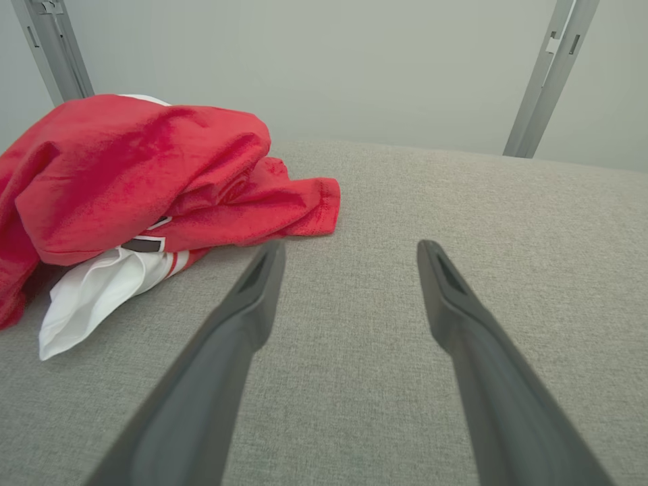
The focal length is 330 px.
Prompt: Which is at a greater distance from the camera, pixel (296, 69) or the garment at (124, 183)?
Response: pixel (296, 69)

Prompt: Measure how far the garment at (124, 183) and pixel (314, 217) are from each other. (in cm) Don't use digits.
Response: fourteen centimetres

Prompt: Report the depth value at pixel (416, 422). (in cm) Don't use digits.
Response: eighteen centimetres

Prompt: What's the camera depth reading for pixel (282, 201) (cm)? Don't use digits.
Response: twenty-eight centimetres

